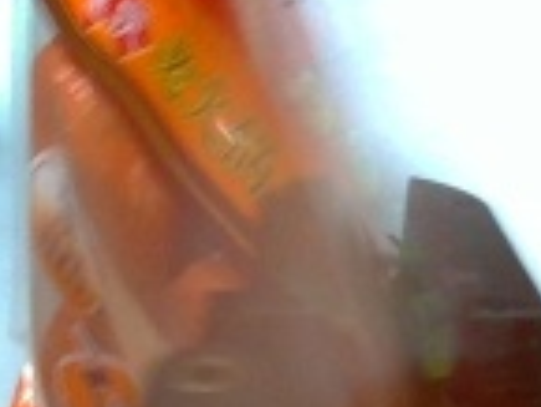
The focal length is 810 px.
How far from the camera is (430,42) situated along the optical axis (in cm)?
39.3

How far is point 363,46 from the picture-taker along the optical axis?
40.0cm

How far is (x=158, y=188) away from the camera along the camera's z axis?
0.12 meters

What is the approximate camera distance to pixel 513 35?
385 millimetres

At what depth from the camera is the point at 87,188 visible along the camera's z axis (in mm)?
136

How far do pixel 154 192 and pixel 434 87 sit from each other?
0.864 ft

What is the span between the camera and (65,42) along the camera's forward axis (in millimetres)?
137

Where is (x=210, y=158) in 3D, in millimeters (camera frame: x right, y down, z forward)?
(-9, -6, 118)

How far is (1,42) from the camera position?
473 millimetres

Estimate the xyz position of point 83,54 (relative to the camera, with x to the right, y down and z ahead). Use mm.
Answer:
(-30, -24, 133)

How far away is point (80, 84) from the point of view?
0.14 m

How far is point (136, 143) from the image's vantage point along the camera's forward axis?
0.418 feet

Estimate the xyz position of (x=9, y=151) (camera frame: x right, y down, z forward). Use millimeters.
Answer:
(-126, -25, 396)
